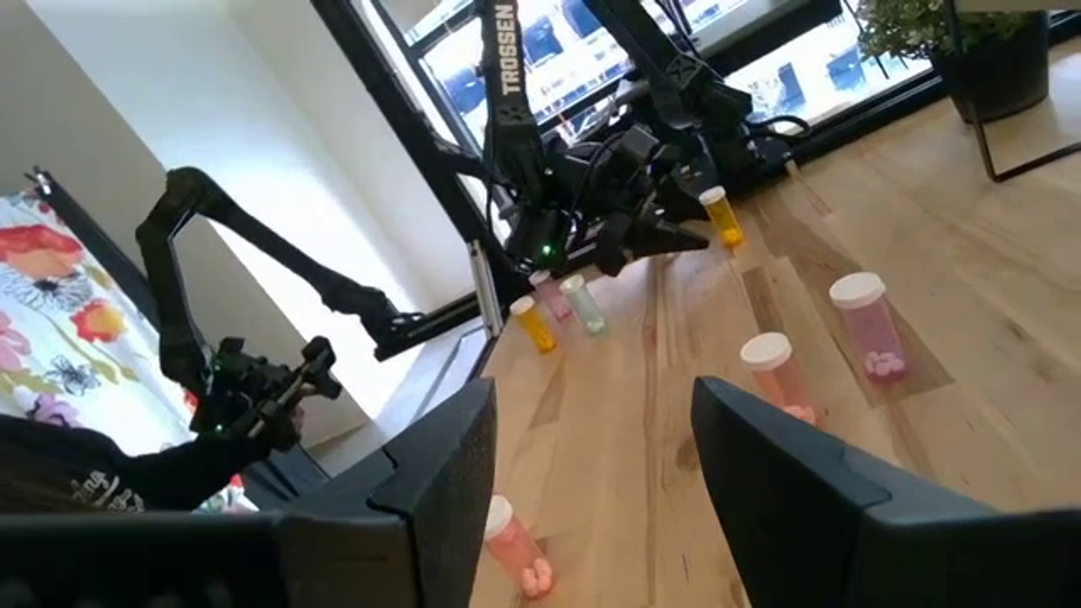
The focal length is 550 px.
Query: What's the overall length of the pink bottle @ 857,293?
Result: 7.0cm
